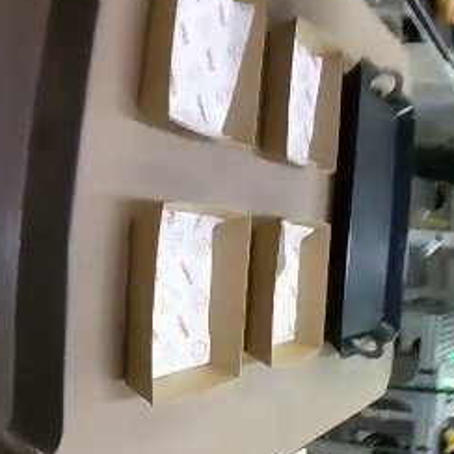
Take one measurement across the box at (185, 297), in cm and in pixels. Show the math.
Physical size ≈ 15.4 cm
Endpoints: (179, 397), (192, 206)
Size in pixels = √((192 - 179)² + (397 - 206)²) = 191 px
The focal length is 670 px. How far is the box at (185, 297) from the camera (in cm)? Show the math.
Distance from the camera = focal length × physical size / size in pixels = 670 × 15.4 / 191 = 54.0 cm
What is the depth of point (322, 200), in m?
0.822
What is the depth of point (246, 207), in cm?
64.2
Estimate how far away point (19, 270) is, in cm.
36.8
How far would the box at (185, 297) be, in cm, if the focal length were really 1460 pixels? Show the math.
Distance from the camera = focal length × physical size / size in pixels = 1460 × 15.4 / 191 = 117.7 cm
